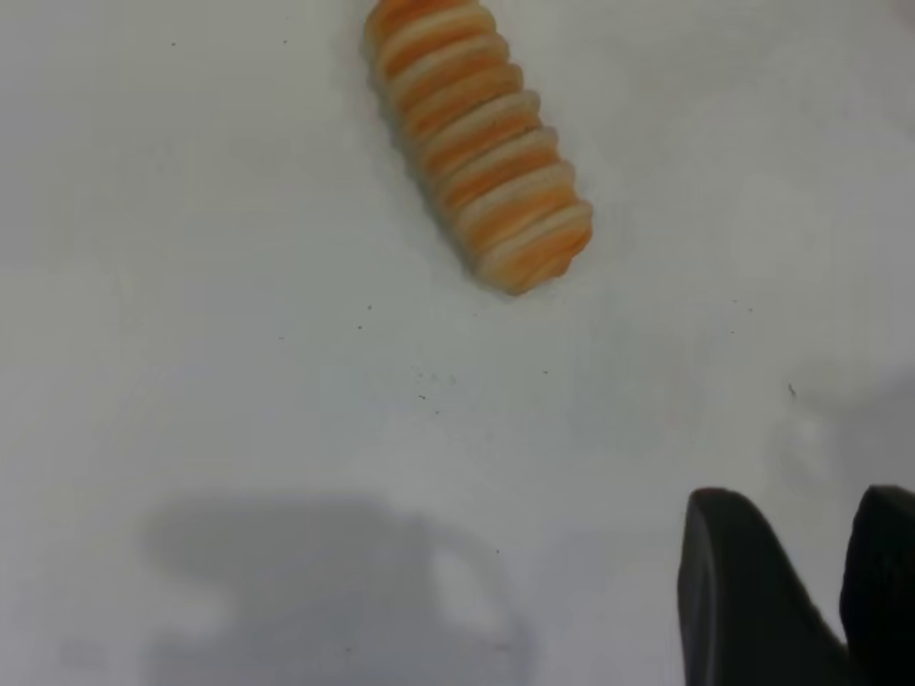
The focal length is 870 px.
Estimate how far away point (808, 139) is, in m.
0.45
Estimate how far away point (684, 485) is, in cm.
40.8
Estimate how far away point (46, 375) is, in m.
0.37
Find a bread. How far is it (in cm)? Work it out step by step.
Pixel: (481, 143)
Endpoints: (412, 166), (539, 103)
Size in pixels = sqrt((539 - 412)**2 + (166 - 103)**2) = 142 px
Physical size ~ 6.3 cm
Depth = focal length * physical size / size in pixels = 870 * 6.3 / 142 = 38.6 cm
